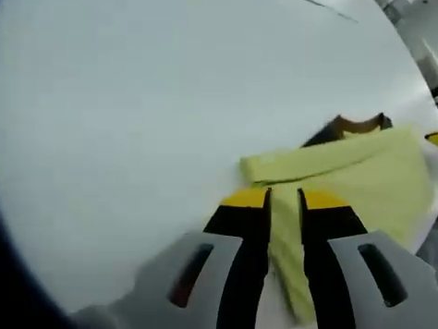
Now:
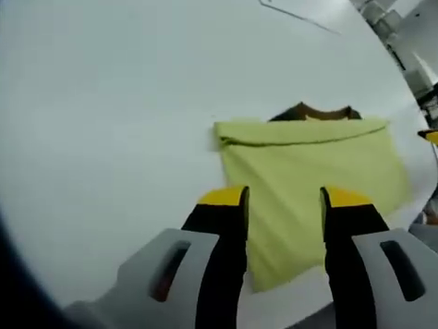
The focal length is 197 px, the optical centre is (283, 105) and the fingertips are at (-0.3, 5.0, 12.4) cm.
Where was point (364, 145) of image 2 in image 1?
[396, 158]
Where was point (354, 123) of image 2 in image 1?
[387, 133]
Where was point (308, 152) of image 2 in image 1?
[344, 173]
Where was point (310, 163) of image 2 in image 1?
[347, 187]
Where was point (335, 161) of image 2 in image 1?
[371, 181]
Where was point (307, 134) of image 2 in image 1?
[345, 154]
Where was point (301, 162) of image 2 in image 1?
[338, 186]
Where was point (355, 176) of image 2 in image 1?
[388, 196]
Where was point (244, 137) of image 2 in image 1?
[283, 173]
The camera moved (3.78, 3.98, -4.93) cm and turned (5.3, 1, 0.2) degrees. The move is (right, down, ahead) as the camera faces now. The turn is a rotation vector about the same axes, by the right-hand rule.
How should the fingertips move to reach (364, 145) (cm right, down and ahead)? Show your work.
In image 1: (396, 158)
Lens distortion: too large to triangulate
Depth ≈ 33.1 cm
Right of the camera ≈ 14.8 cm
Down from the camera ≈ 7.3 cm
From the fingertips = (right, down, depth) − fingertips = (14.8, 7.3, 33.1) − (-0.3, 5.0, 12.4) = (15.1, 2.3, 20.7) cm
Between the fingers? no
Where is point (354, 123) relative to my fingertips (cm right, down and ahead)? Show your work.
In image 1: (387, 133)
Lens distortion: too large to triangulate
Depth ≈ 34.1 cm
Right of the camera ≈ 13.0 cm
Down from the camera ≈ 3.3 cm
From the fingertips = (right, down, depth) − fingertips = (13.0, 3.3, 34.1) − (-0.3, 5.0, 12.4) = (13.3, -1.7, 21.7) cm
Between the fingers? no
